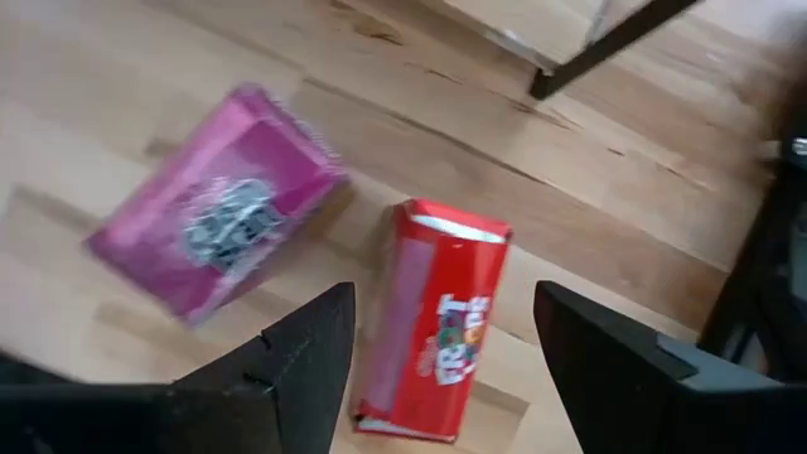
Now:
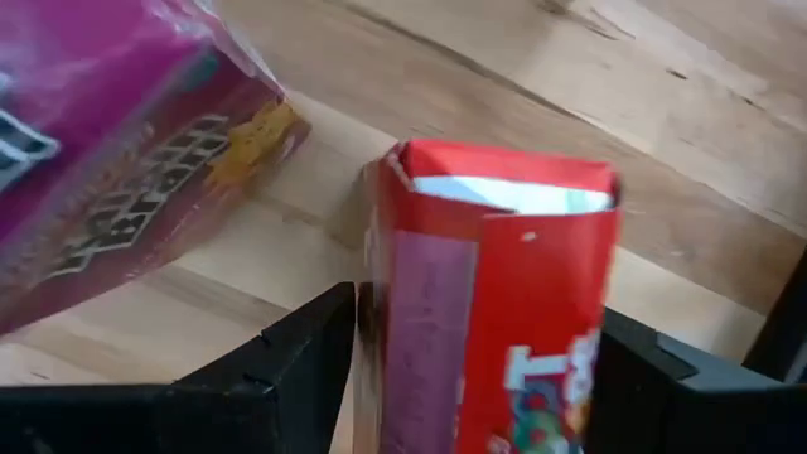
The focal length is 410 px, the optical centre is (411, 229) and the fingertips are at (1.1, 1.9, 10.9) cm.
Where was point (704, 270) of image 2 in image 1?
[647, 295]
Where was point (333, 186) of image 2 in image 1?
[366, 227]
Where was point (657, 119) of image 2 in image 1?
[602, 183]
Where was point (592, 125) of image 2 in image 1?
[553, 187]
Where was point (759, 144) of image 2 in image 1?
[681, 201]
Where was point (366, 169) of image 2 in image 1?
[387, 209]
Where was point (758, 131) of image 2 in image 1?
[680, 192]
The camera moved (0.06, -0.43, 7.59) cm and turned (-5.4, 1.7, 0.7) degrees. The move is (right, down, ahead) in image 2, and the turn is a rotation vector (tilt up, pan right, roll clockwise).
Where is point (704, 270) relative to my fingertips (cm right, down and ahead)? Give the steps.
In image 1: (647, 295)
Lens distortion: small
With the camera's turn undone = (647, 295) rotated by (5.4, -1.7, -0.7) degrees = (629, 252)
Parallax in x = 629 - 704 = -75 px
Pixels from centre = 629 - 411 = 218 px
Depth = (focal length * move right - pixels from centre * move ahead) / parallax = (410 * 0.06 - 218 * 7.59) / (-75) = (24.6 - 1654.62) / (-75) = -1630.02 / (-75) = 21.7 cm
Right of the camera ~ 15.7 cm
Down from the camera ~ 2.2 cm
Offset = (right, down, depth) - fingertips = (15.7, 2.2, 21.7) - (1.1, 1.9, 10.9) = (14.6, 0.3, 10.8) cm
Between the fingers? no
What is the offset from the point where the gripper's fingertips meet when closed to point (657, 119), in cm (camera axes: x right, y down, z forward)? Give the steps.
In image 1: (602, 183)
Lens distortion: small
With the camera's turn undone = (602, 183) rotated by (5.4, -1.7, -0.7) degrees = (589, 142)
Parallax in x = 589 - 657 = -68 px
Pixels from centre = 589 - 411 = 178 px
Depth = (focal length * move right - pixels from centre * move ahead) / parallax = (410 * 0.06 - 178 * 7.59) / (-68) = (24.6 - 1351.02) / (-68) = -1326.42 / (-68) = 19.5 cm
Right of the camera = (x - centre x) * depth / focal length = (657 - 411) * 19.5 / 410 = 11.7 cm
Down from the camera = (y - centre y) * depth / focal length = (119 - 229) * 19.5 / 410 = -5.2 cm
Offset = (right, down, depth) - fingertips = (11.7, -5.2, 19.5) - (1.1, 1.9, 10.9) = (10.6, -7.1, 8.6) cm
Between the fingers? no
